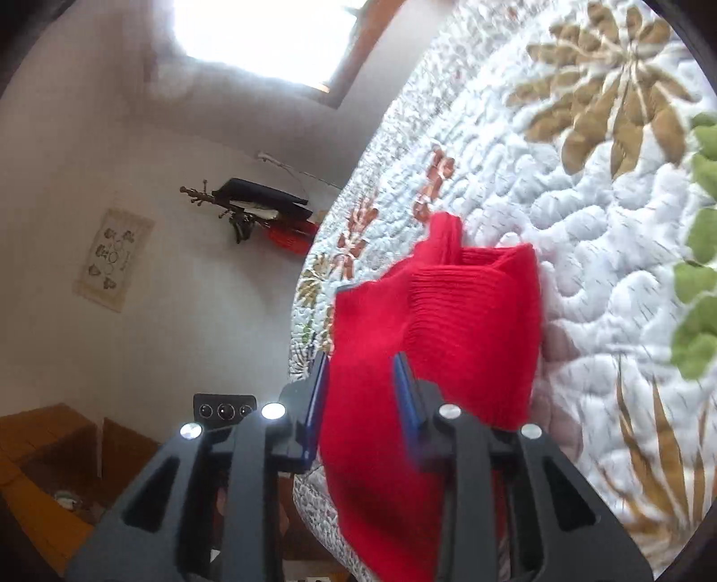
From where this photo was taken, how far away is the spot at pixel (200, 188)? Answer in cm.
~213.7 cm
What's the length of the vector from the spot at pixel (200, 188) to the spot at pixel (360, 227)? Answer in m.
~2.434 m
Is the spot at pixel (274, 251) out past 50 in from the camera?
yep
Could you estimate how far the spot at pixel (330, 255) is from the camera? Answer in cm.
~58.8 cm
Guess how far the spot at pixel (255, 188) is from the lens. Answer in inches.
~82.6 in
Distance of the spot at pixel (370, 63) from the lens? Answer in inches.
~54.7 in
